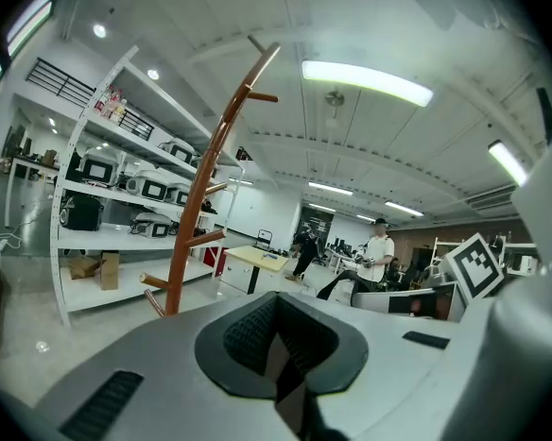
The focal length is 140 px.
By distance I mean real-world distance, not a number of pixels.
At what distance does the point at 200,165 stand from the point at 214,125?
5630 millimetres

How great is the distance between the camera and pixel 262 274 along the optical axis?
2979 millimetres

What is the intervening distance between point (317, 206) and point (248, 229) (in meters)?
2.798

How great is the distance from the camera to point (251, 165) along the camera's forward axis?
531.8 cm

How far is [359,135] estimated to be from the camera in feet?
6.489

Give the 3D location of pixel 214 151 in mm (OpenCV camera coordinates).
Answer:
(-128, -145, 267)

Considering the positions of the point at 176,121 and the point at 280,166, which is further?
the point at 280,166

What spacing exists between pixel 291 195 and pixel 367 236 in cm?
328.5

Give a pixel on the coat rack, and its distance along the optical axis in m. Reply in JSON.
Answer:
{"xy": [194, 199], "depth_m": 0.259}

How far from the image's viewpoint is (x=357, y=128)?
1.857m

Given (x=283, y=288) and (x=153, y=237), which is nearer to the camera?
(x=153, y=237)

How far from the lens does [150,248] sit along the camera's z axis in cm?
101.5

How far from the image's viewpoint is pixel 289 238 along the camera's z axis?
4999mm

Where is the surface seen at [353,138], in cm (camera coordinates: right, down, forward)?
(133.0, -142.7, 210.9)

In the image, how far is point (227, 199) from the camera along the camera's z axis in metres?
6.151

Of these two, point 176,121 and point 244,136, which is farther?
point 244,136

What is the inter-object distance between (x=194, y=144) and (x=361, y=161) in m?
2.746

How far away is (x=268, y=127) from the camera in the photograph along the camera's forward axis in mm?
2546
